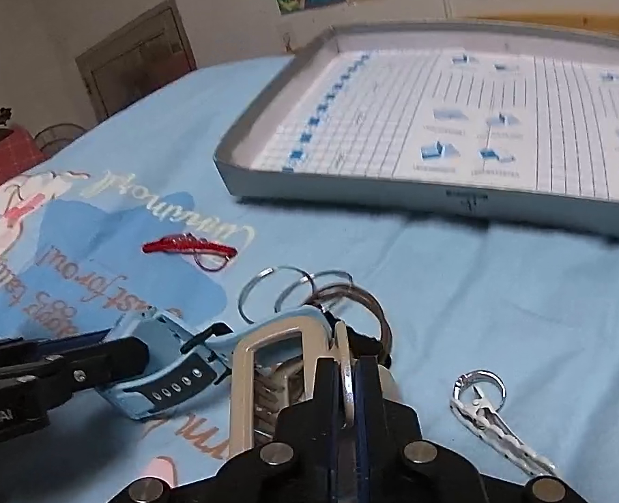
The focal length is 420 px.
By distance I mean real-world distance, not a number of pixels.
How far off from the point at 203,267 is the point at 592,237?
23.9 centimetres

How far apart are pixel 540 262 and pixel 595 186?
0.081 metres

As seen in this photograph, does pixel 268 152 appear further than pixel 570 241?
Yes

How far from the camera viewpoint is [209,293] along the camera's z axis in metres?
0.250

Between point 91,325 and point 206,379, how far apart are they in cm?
10.7

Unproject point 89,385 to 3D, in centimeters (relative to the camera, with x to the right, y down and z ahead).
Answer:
(-9.5, 5.6, 15.5)

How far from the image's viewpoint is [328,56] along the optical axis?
1.399ft

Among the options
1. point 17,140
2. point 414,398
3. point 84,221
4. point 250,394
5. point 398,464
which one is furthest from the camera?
point 17,140

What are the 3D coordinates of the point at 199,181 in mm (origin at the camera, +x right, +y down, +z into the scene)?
(-95, -60, 350)

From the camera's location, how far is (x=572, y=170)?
23.4 centimetres

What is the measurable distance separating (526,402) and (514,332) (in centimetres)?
3.8

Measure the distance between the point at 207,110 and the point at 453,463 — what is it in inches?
16.14

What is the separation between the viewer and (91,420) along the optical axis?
17.8 cm

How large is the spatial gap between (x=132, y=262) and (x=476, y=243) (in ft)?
0.742

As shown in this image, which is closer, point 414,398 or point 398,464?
point 398,464

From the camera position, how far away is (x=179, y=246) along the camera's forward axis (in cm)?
28.7

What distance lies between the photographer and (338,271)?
0.763ft

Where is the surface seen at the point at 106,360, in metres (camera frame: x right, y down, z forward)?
(-0.091, 0.048, 0.168)

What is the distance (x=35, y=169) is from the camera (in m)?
0.483

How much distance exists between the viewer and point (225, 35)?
140.9cm

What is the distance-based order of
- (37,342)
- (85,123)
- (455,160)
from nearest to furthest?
(37,342), (455,160), (85,123)

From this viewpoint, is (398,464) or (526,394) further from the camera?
(526,394)

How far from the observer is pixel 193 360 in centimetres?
17.0
